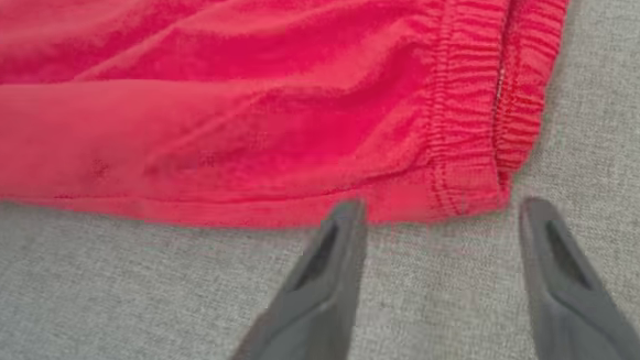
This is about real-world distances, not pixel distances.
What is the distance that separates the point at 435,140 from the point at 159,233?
104 mm

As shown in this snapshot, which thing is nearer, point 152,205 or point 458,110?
point 458,110

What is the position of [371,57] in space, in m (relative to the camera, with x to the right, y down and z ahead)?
(0.015, -0.035, 0.157)

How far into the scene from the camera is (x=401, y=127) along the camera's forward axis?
6.04 inches

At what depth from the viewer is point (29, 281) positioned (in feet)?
0.699

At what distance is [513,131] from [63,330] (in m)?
0.157

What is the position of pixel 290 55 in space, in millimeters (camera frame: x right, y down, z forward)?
(-9, -40, 180)

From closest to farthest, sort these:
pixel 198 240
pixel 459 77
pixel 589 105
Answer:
pixel 459 77
pixel 589 105
pixel 198 240

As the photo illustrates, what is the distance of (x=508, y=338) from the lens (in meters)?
0.142

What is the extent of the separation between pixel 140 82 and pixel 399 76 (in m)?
0.094

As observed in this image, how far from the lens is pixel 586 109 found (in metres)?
0.166

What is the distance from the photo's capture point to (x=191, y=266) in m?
0.191

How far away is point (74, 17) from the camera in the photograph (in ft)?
0.838

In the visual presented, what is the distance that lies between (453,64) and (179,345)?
117 millimetres

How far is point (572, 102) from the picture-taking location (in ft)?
0.554

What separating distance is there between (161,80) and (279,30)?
1.81 inches

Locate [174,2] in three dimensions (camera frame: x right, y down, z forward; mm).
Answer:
(-56, -70, 229)

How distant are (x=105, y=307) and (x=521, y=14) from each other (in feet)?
0.533

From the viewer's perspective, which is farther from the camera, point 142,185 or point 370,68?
point 142,185

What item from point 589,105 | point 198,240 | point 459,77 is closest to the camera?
point 459,77

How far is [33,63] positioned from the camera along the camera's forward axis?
9.52 inches

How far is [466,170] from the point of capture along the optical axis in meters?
0.145
